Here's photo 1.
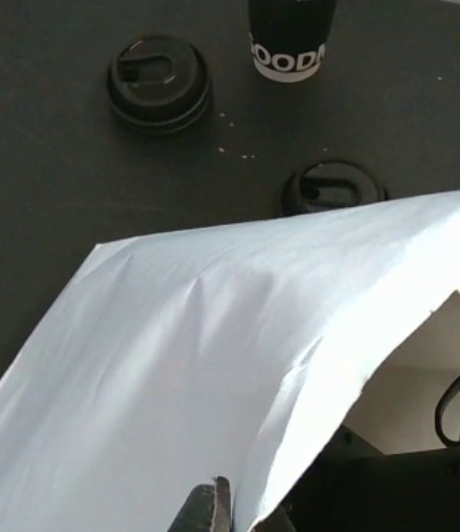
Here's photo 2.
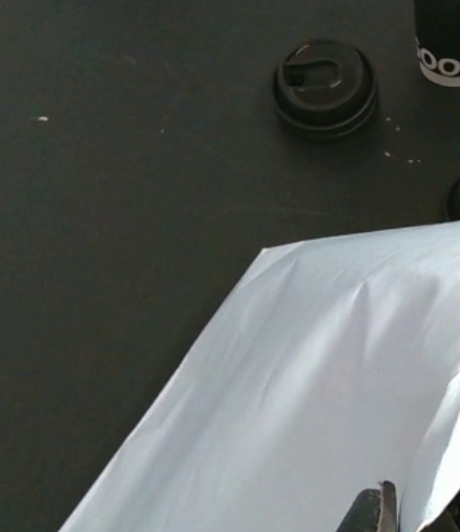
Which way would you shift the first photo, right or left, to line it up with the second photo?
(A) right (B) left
A
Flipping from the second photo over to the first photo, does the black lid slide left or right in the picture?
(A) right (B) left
B
